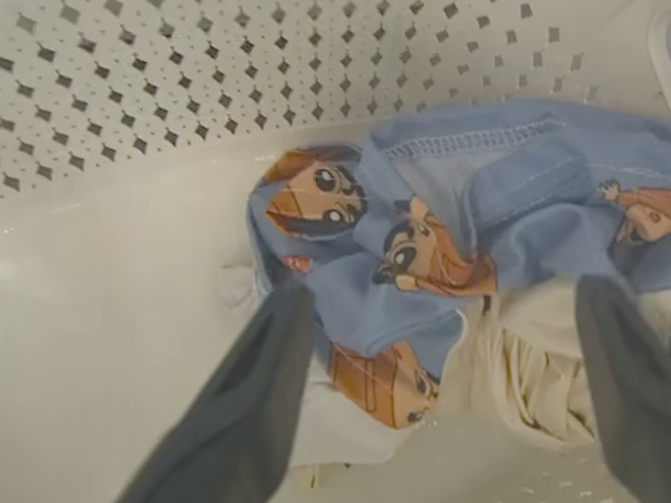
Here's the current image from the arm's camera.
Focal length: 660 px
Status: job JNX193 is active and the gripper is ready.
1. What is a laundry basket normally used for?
It is used for holding and carrying clothes before or after washing.
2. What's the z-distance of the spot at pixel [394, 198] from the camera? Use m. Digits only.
0.186
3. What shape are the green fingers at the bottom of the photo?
They're dark grey, not green; long and tapered.
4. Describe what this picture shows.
Two dark grey gripper fingers reach toward a blue fabric item with cartoon faces and some cream fabric, lying in a pale container with a perforated side.
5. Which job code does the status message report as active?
JNX193
